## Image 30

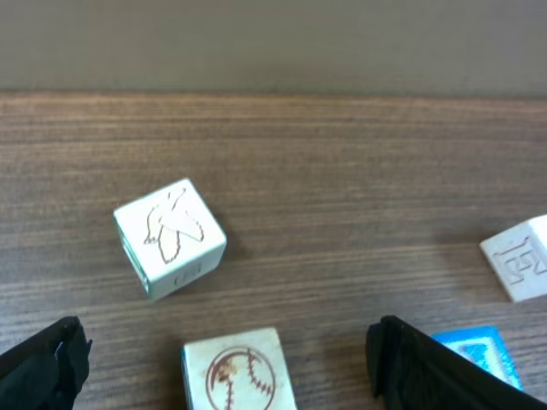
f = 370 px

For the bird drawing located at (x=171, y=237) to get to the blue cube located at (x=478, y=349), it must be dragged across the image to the right.
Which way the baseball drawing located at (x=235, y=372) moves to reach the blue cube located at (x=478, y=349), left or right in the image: right.
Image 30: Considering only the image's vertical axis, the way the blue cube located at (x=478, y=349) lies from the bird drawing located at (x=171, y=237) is down.
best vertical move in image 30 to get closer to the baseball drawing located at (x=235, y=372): down
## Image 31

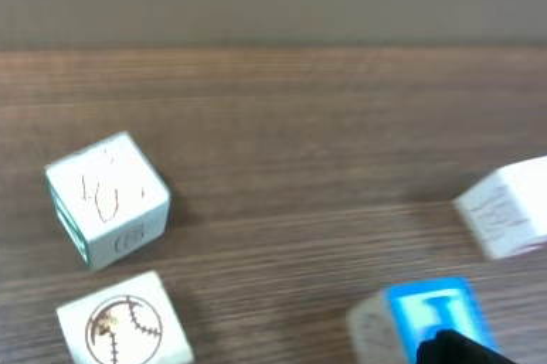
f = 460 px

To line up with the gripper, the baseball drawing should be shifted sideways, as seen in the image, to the right.
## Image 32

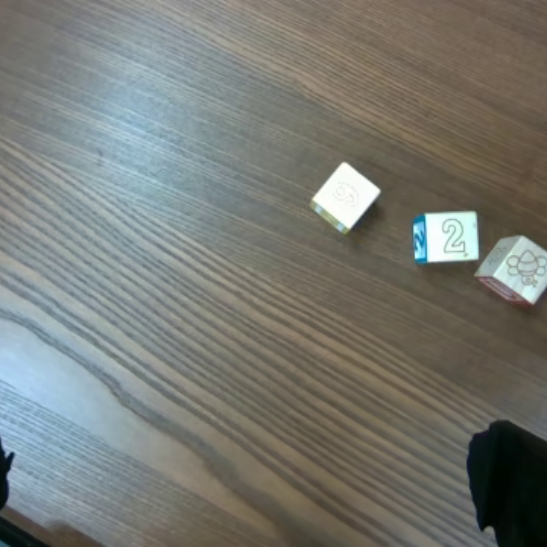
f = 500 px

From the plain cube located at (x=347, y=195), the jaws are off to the left as seen in the photo.
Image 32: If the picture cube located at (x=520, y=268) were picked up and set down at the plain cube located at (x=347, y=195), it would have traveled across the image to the left.
